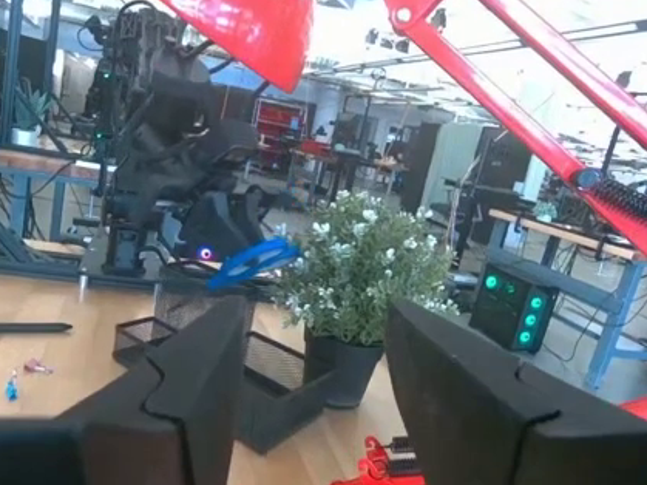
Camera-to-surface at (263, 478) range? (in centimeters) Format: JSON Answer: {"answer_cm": 39.9}
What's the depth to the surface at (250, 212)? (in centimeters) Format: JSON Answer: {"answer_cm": 51.3}
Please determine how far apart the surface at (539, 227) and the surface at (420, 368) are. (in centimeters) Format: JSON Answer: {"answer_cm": 379.0}
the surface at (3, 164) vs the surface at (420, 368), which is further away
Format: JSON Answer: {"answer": "surface at (3, 164)"}
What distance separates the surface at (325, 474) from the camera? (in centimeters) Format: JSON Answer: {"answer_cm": 42.2}
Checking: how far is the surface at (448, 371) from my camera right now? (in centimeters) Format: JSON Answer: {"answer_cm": 7.9}
